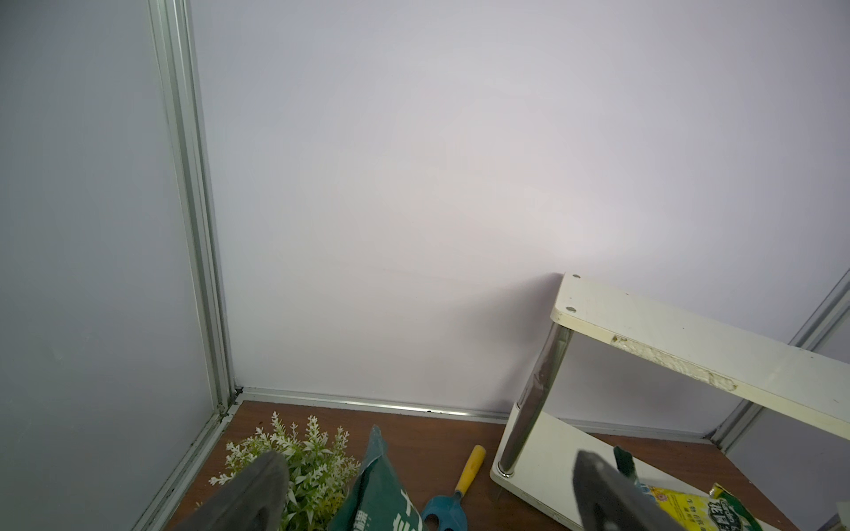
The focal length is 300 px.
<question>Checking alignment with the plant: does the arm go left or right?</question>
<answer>left</answer>
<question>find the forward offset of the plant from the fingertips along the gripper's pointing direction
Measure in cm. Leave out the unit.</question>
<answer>12.3</answer>
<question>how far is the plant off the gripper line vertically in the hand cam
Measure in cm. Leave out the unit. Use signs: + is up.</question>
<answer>-20.1</answer>
